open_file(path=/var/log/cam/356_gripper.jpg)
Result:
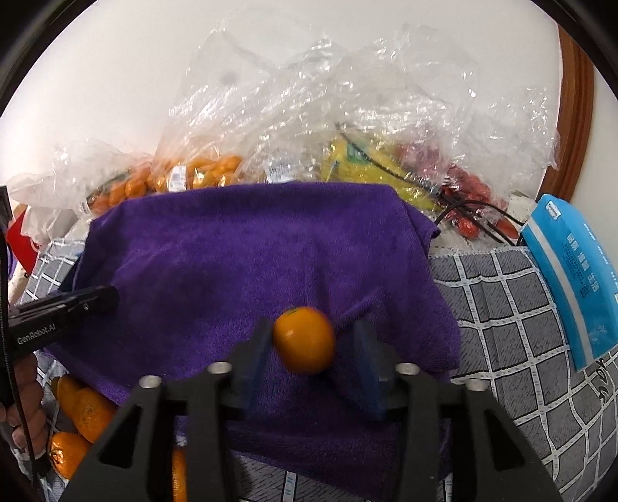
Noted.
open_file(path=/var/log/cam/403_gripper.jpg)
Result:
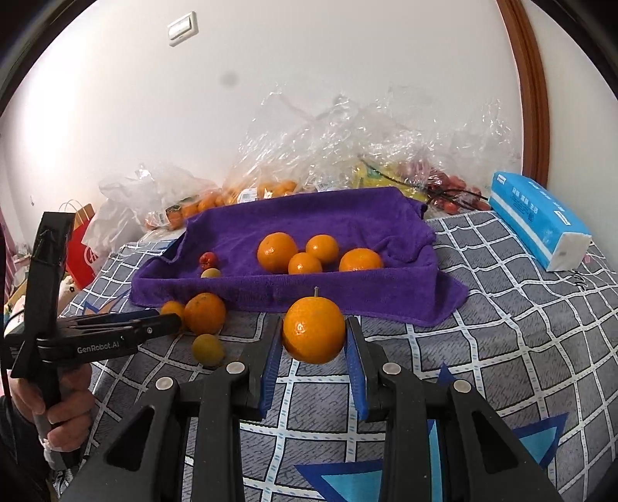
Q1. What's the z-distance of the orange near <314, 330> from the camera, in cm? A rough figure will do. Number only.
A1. 10

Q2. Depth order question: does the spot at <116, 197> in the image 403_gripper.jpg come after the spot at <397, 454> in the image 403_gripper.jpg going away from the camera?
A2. yes

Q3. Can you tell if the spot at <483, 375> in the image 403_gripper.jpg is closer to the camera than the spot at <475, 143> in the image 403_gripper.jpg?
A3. yes

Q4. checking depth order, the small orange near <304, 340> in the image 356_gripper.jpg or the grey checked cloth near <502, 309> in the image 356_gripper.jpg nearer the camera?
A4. small orange

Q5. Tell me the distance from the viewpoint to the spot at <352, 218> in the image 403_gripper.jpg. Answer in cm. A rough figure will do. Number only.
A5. 33

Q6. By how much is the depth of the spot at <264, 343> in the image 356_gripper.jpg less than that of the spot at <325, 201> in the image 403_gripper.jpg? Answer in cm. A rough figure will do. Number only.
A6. 27

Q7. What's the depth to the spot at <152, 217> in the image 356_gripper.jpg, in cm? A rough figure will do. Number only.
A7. 23

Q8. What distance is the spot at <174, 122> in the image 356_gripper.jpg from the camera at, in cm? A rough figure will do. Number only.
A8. 25

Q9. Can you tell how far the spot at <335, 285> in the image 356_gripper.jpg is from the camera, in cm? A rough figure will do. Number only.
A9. 17

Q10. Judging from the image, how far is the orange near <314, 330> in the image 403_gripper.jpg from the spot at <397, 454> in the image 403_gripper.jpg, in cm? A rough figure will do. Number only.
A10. 7

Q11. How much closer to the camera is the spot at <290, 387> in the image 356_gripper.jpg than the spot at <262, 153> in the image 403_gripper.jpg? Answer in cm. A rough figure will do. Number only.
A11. 31

